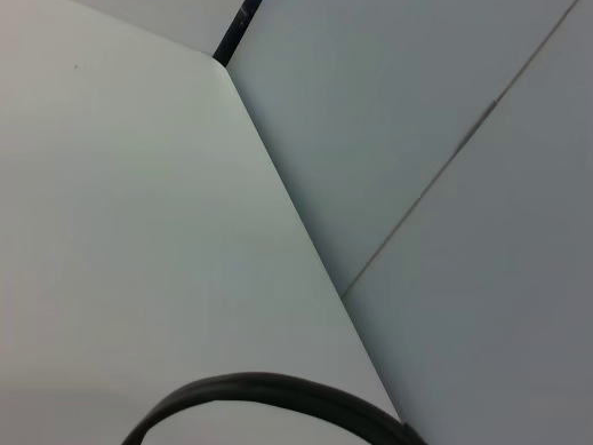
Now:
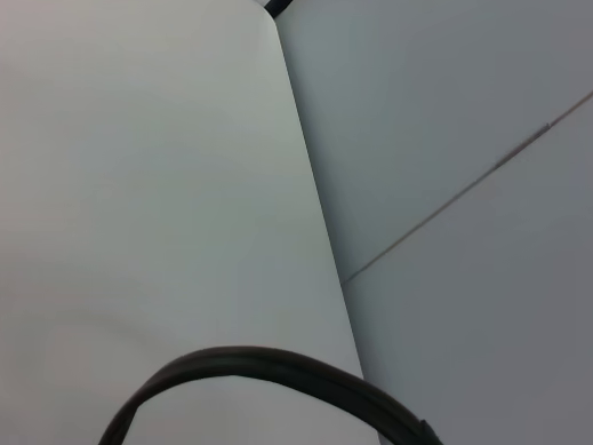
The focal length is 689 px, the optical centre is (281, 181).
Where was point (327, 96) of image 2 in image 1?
[289, 125]
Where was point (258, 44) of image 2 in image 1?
[214, 91]
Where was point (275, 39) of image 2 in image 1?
[229, 84]
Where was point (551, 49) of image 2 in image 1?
[481, 33]
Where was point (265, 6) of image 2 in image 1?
[213, 55]
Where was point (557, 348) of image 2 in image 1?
[550, 302]
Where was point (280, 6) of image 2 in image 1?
[227, 53]
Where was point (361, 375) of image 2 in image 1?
[377, 377]
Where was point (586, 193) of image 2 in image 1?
[543, 154]
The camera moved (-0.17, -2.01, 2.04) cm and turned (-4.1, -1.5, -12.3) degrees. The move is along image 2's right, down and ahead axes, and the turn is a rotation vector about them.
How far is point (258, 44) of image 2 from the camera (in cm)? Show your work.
Match in image 1: (214, 91)
Lens distortion: small
With the camera's turn undone = (214, 91) rotated by (4.1, 1.5, 12.3) degrees = (258, 30)
Shift in y = 30 - 44 = -14 px
Pixels from centre = 30 - 181 = -151 px
Depth = (focal length * move down - pixels from centre * move ahead) / shift = (689 * (-2.01) - (-151) * 2.04) / (-14) = (-1384.89 - (-308.04)) / (-14) = -1076.85 / (-14) = 76.9 cm
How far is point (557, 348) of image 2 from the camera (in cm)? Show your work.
Match in image 1: (550, 302)
Lens distortion: small
With the camera's turn undone = (550, 302) rotated by (4.1, 1.5, 12.3) degrees = (540, 309)
Shift in y = 309 - 348 = -39 px
Pixels from centre = 309 - 181 = 128 px
Depth = (focal length * move down - pixels from centre * move ahead) / shift = (689 * (-2.01) - 128 * 2.04) / (-39) = (-1384.89 - 261.12) / (-39) = -1646.01 / (-39) = 42.2 cm
